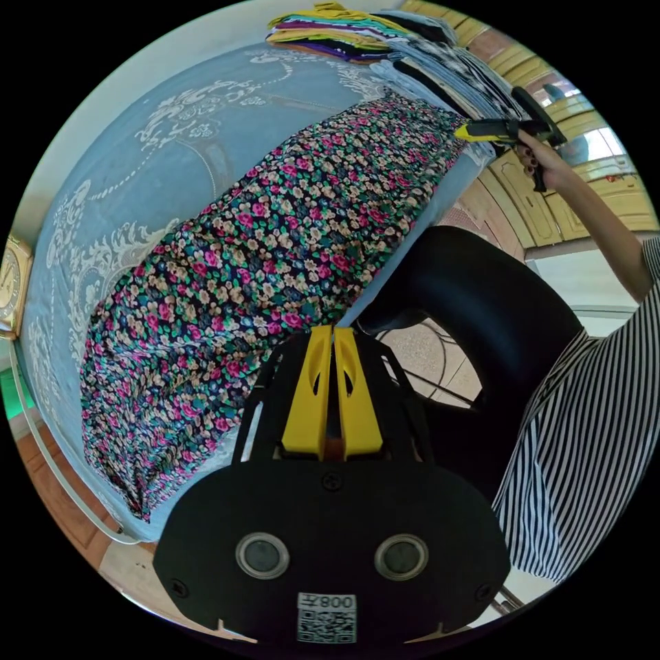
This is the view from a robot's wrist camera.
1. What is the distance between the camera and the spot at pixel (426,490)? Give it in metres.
It's 0.043 m away.
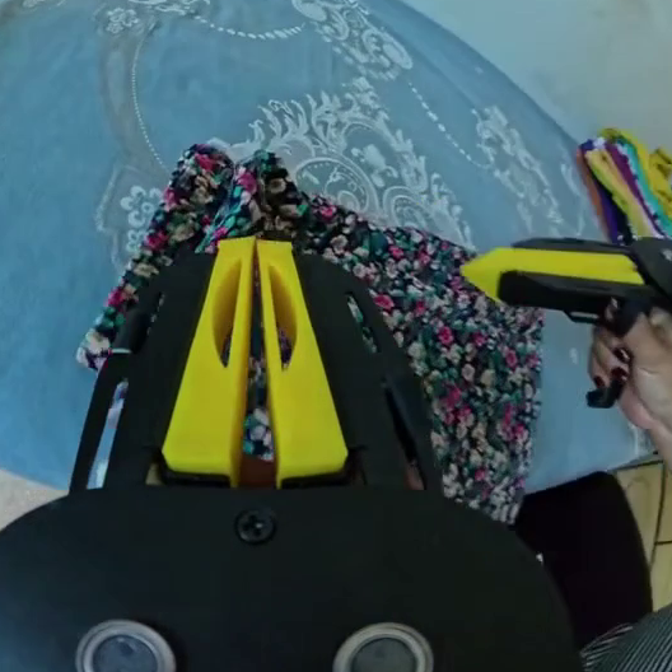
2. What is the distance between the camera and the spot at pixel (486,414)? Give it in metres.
It's 0.304 m away.
